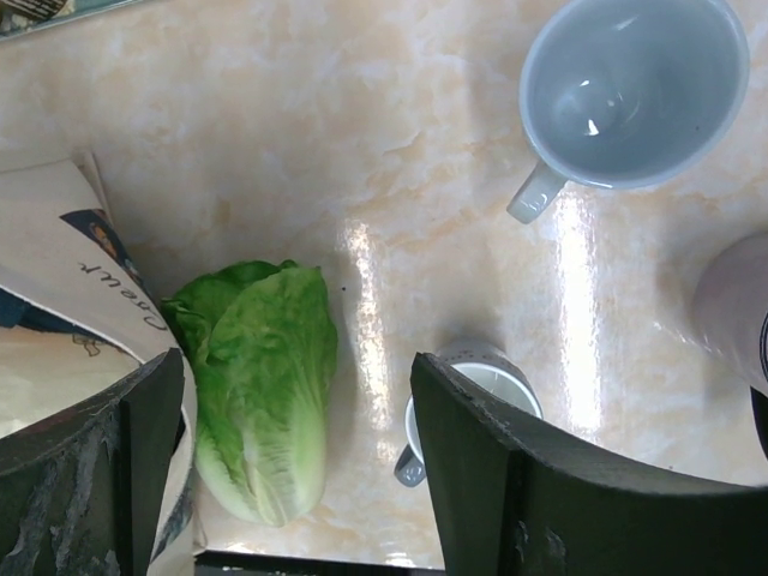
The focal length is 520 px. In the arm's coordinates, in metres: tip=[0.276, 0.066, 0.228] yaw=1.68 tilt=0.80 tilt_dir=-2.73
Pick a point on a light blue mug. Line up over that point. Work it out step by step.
Light blue mug: at (634, 83)
Spot straight below the gripper: (393, 286)
Gap right in the picture ≈ 0.128 m
Gap up in the picture ≈ 0.117 m
Picture right, in the arm's axes = (cos(yaw), sin(yaw)) = (cos(1.68), sin(1.68)) = (-0.109, 0.994)
Picture up, in the arm's axes = (-sin(yaw), cos(yaw)) = (-0.994, -0.109)
Move = gap right × picture right + gap up × picture up = 0.128 × (-0.109, 0.994) + 0.117 × (-0.994, -0.109) = (-0.130, 0.114) m
New position = tip + move = (0.276, 0.066) + (-0.130, 0.114) = (0.146, 0.180) m
Distance to move = √((-0.130)² + 0.114²) = 0.173 m
Lined up already (within 0.02 m)? 0.173 ≥ 0.02, so no
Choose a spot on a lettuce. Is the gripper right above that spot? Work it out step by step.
Lettuce: at (249, 321)
Spot straight below the gripper: (393, 286)
Gap right in the picture ≈ -0.070 m
Gap up in the picture ≈ -0.013 m
Picture right, in the arm's axes = (cos(yaw), sin(yaw)) = (cos(1.68), sin(1.68)) = (-0.109, 0.994)
Picture up, in the arm's axes = (-sin(yaw), cos(yaw)) = (-0.994, -0.109)
Move = gap right × picture right + gap up × picture up = -0.070 × (-0.109, 0.994) + (-0.013) × (-0.994, -0.109) = (0.021, -0.068) m
New position = tip + move = (0.276, 0.066) + (0.021, -0.068) = (0.297, -0.002) m
Distance to move = √(0.021² + (-0.068)²) = 0.071 m
Lined up (within 0.02 m)? 0.071 ≥ 0.02, so no
